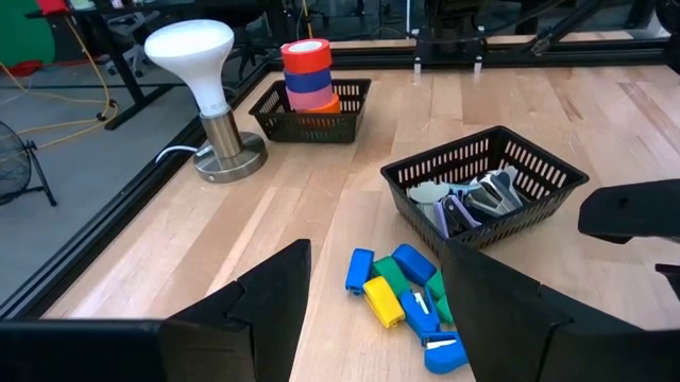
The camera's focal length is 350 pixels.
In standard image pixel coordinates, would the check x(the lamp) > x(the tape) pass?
No.
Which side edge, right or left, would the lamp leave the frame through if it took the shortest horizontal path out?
Left.
